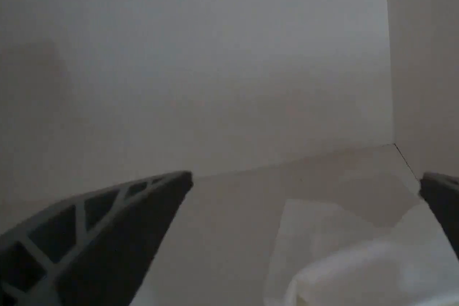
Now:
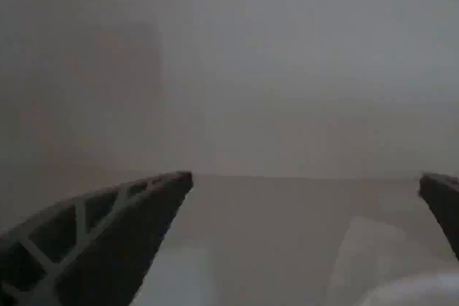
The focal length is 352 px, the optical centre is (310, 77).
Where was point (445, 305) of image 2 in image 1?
[364, 278]
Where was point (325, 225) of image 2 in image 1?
[262, 214]
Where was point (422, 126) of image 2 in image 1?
[345, 98]
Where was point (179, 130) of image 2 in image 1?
[101, 145]
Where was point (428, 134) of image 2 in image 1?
[352, 105]
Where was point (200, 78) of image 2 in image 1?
[109, 88]
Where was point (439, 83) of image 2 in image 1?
[353, 53]
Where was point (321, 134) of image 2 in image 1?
[247, 124]
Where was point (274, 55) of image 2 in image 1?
[182, 51]
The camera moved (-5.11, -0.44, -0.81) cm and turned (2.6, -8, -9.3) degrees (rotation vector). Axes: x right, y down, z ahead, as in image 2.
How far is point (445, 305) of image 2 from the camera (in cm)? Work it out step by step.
Same point in image 1: (364, 278)
Lens distortion: too large to triangulate
Estimated depth ~ 23.4 cm
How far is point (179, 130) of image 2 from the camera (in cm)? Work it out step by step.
Same point in image 1: (101, 145)
Lens distortion: too large to triangulate
Estimated depth ~ 56.4 cm
